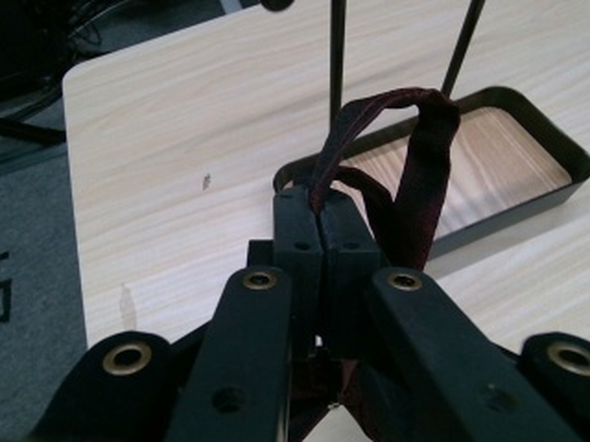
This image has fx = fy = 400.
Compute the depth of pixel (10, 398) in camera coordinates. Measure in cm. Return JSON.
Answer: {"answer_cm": 85.0}
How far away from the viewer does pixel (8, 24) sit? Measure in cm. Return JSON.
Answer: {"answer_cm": 116.7}
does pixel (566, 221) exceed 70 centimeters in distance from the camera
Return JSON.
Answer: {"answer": false}
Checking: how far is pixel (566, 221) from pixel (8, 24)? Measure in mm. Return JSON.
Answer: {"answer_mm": 1497}
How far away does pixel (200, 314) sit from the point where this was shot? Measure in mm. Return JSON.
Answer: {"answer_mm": 267}
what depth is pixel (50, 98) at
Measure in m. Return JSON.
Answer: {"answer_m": 1.327}
